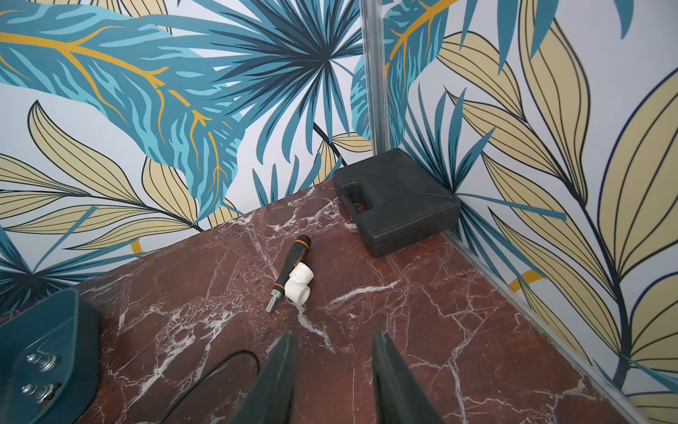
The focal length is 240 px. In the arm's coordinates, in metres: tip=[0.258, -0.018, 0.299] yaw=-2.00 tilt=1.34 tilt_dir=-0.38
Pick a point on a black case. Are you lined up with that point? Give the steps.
Black case: pixel (413, 208)
Where the gripper would land if lowered vertically: below the image
Gap right in the image ≈ 0.110 m
Gap up in the image ≈ 0.305 m
Image right, in the arm's axes = (cos(yaw), sin(yaw)) = (cos(-2.00), sin(-2.00)) = (-0.416, -0.909)
Image up, in the arm's axes = (-sin(yaw), cos(yaw)) = (0.909, -0.416)
Move = gap right * image right + gap up * image up = 0.110 * (-0.416, -0.909) + 0.305 * (0.909, -0.416) = (0.231, -0.227) m
Target = tip + move = (0.258, -0.018) + (0.231, -0.227) = (0.489, -0.245) m
Distance to move = sqrt(0.231^2 + (-0.227)^2) = 0.324 m
Lined up (within 0.02 m)? 0.324 >= 0.02, so no
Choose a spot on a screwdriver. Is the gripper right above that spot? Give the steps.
Screwdriver: pixel (300, 248)
Where the gripper would land if lowered vertically: below the image
Gap right in the image ≈ -0.117 m
Gap up in the image ≈ 0.277 m
Image right, in the arm's axes = (cos(yaw), sin(yaw)) = (cos(-2.00), sin(-2.00)) = (-0.416, -0.909)
Image up, in the arm's axes = (-sin(yaw), cos(yaw)) = (0.909, -0.416)
Move = gap right * image right + gap up * image up = -0.117 * (-0.416, -0.909) + 0.277 * (0.909, -0.416) = (0.300, -0.009) m
Target = tip + move = (0.258, -0.018) + (0.300, -0.009) = (0.558, -0.027) m
Distance to move = sqrt(0.300^2 + (-0.009)^2) = 0.300 m
Lined up (within 0.02 m)? 0.300 >= 0.02, so no
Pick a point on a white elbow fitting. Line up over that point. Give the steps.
White elbow fitting: pixel (297, 290)
Where the gripper would land if lowered vertically: below the image
Gap right in the image ≈ -0.112 m
Gap up in the image ≈ 0.190 m
Image right, in the arm's axes = (cos(yaw), sin(yaw)) = (cos(-2.00), sin(-2.00)) = (-0.416, -0.909)
Image up, in the arm's axes = (-sin(yaw), cos(yaw)) = (0.909, -0.416)
Move = gap right * image right + gap up * image up = -0.112 * (-0.416, -0.909) + 0.190 * (0.909, -0.416) = (0.219, 0.023) m
Target = tip + move = (0.258, -0.018) + (0.219, 0.023) = (0.477, 0.005) m
Distance to move = sqrt(0.219^2 + 0.023^2) = 0.220 m
Lined up already (within 0.02 m)? 0.220 >= 0.02, so no
